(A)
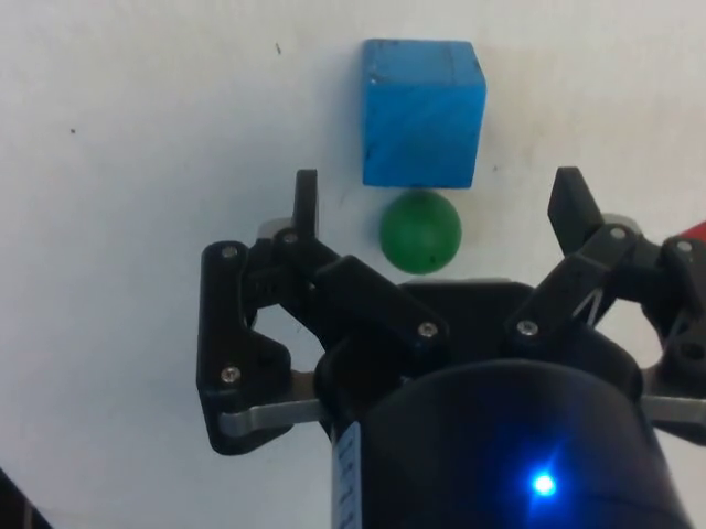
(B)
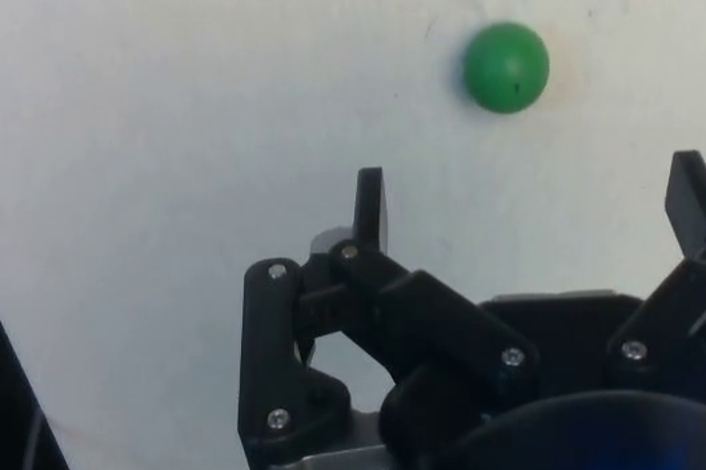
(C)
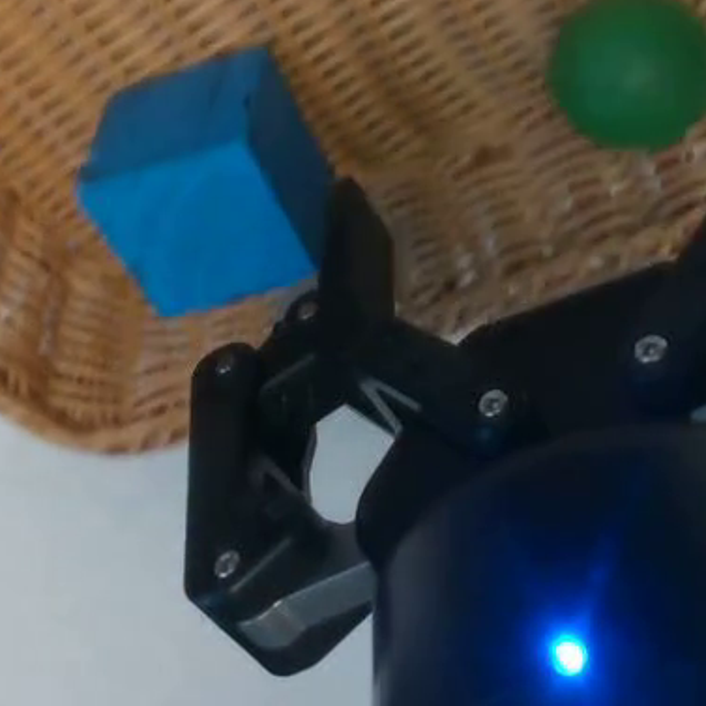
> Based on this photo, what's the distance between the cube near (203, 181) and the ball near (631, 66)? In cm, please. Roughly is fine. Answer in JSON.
{"result_cm": 11}
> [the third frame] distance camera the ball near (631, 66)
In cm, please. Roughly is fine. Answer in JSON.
{"result_cm": 29}
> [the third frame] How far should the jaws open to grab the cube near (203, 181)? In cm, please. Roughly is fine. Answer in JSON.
{"result_cm": 7}
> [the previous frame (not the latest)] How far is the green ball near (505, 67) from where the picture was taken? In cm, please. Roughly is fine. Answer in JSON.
{"result_cm": 39}
